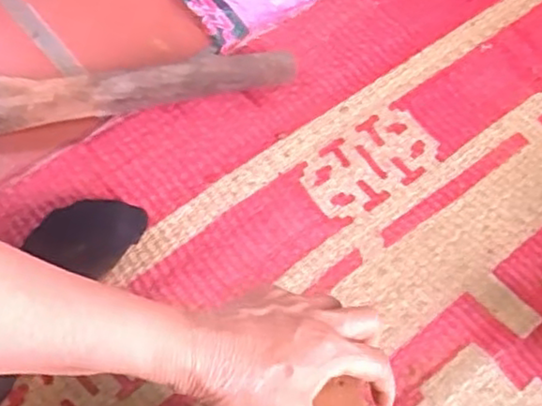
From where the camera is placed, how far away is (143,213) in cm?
63.3

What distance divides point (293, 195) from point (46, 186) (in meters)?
0.236

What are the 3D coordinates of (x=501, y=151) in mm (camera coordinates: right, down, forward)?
(234, -52, 688)

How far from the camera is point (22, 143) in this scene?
0.685 metres

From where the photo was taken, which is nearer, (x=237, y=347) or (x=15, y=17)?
(x=237, y=347)

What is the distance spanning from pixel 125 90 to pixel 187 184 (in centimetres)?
11.0

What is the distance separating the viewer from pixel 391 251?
640 mm

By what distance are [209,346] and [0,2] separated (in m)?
0.551

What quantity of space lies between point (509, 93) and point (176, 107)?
35.0cm

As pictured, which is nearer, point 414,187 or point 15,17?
point 414,187

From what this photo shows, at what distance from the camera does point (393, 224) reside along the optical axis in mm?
652

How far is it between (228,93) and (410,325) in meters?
0.294

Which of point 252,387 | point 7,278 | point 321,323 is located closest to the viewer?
point 7,278

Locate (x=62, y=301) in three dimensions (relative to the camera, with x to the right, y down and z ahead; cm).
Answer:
(-10.4, 4.9, 34.6)

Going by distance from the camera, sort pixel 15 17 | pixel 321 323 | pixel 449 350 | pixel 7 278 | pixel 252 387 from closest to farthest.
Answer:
pixel 7 278
pixel 252 387
pixel 321 323
pixel 449 350
pixel 15 17

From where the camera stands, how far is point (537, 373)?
1.950 feet

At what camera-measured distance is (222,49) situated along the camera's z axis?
28.92 inches

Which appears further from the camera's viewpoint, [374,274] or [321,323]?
[374,274]

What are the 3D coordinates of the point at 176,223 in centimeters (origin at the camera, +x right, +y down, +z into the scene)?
(-8.8, 1.9, 64.6)

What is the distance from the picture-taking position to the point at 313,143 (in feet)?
2.228

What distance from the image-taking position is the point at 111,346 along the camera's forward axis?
35.5 cm

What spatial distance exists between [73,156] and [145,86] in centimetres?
9.8

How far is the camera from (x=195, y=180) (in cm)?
66.9
